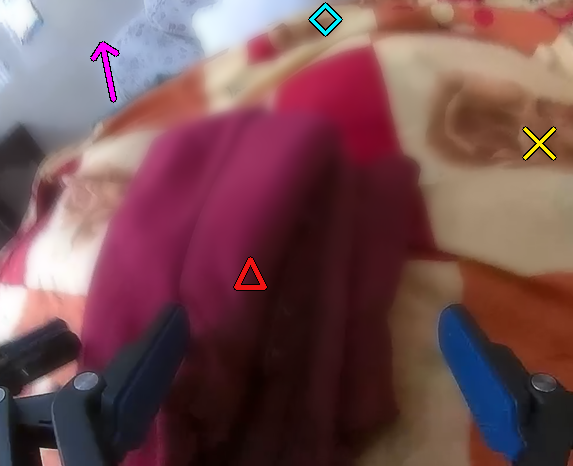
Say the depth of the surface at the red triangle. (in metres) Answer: 0.140
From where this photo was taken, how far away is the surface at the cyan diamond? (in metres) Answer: 0.406
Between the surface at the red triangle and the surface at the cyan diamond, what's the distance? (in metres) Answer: 0.398
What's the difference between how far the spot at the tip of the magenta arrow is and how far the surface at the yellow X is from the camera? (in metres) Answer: 0.929
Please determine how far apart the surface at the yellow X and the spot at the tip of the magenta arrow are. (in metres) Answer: 1.487
